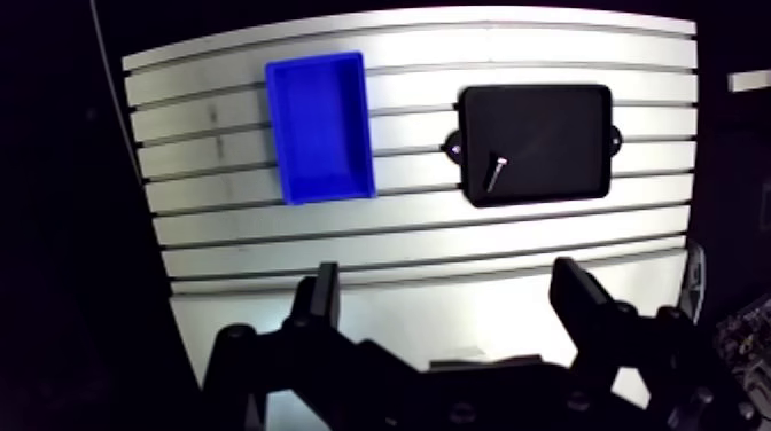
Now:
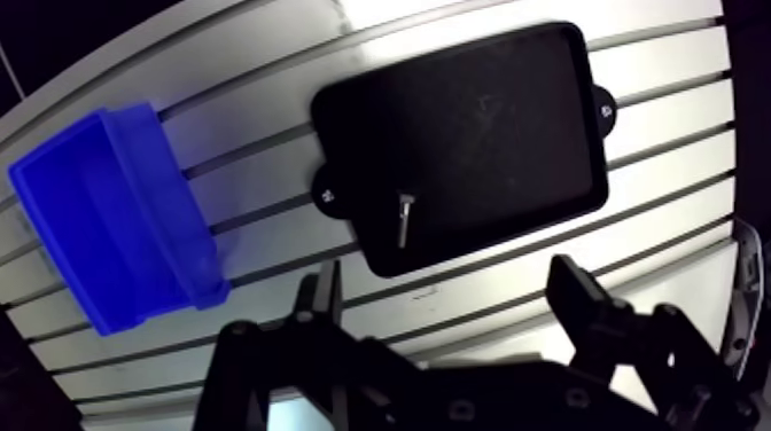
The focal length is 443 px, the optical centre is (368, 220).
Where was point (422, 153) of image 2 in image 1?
[513, 139]
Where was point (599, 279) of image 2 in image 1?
[594, 249]
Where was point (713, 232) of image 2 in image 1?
[671, 239]
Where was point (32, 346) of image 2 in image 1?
[155, 220]
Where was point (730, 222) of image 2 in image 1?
[683, 237]
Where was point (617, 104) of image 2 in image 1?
[623, 139]
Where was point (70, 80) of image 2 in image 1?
[303, 28]
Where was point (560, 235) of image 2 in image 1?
[572, 212]
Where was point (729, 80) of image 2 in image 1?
[694, 142]
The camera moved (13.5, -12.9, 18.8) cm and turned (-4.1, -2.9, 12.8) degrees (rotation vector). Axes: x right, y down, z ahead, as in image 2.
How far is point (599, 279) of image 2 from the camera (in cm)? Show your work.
Match in image 1: (594, 249)
Lens distortion: too large to triangulate
Estimated depth ≈ 36.9 cm
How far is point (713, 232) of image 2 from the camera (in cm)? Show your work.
Match in image 1: (671, 239)
Lens distortion: too large to triangulate
Estimated depth ≈ 35.1 cm
